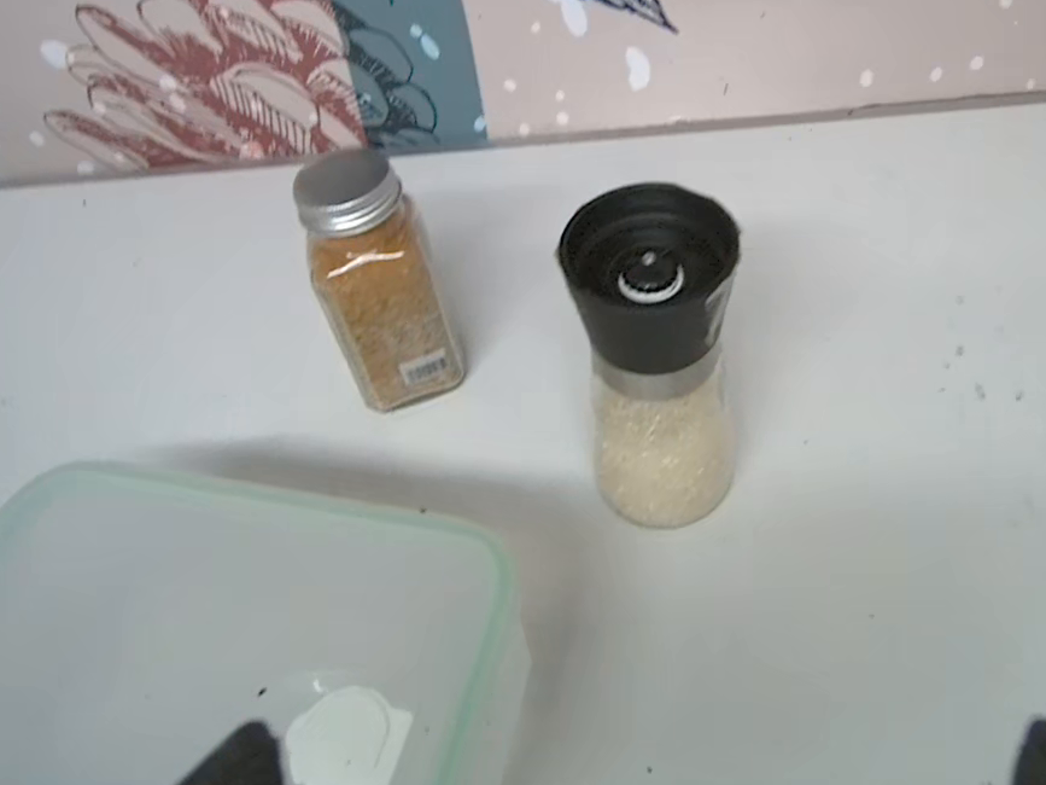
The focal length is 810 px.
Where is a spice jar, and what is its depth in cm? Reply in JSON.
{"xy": [367, 242], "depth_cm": 35.9}
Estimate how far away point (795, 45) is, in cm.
58.5
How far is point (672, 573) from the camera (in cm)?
35.0
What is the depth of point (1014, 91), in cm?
60.3
